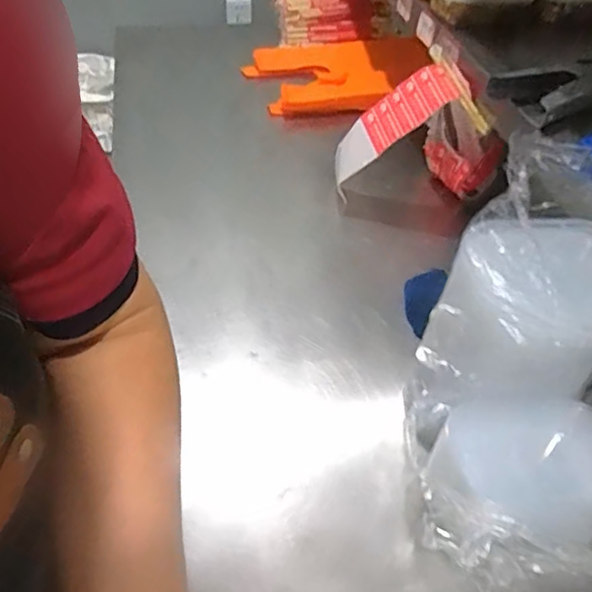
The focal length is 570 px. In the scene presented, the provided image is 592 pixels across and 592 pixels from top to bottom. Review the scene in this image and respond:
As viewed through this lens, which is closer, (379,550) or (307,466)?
(379,550)

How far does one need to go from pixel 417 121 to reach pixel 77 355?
0.641 m

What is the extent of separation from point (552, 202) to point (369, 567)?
1.190 ft

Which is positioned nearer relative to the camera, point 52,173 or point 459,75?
point 52,173

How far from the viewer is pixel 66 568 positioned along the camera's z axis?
25.9 cm

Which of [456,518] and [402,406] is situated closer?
[456,518]

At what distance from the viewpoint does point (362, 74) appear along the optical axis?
1.143 meters

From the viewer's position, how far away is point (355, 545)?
499mm

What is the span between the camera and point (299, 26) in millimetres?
1253

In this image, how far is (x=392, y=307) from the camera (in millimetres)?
729

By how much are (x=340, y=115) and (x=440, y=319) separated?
2.097 ft

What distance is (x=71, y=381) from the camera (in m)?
0.291

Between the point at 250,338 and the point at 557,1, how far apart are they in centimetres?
64.9

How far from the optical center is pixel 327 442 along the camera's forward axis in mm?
579

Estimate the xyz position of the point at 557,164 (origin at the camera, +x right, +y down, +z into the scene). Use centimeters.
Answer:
(21.6, -10.8, 49.2)

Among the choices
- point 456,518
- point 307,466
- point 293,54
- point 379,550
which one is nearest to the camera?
point 456,518

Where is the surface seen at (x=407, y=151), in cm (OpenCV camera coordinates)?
(17.7, -22.9, 93.9)

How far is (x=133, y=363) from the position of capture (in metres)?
0.307

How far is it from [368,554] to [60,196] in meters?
0.407

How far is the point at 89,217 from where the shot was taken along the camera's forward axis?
0.256 meters

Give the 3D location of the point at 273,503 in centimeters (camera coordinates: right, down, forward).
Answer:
(-2.2, 20.0, 52.9)

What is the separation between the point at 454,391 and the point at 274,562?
221mm

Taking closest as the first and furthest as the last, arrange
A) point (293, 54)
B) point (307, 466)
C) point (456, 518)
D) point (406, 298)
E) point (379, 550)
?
1. point (456, 518)
2. point (379, 550)
3. point (307, 466)
4. point (406, 298)
5. point (293, 54)
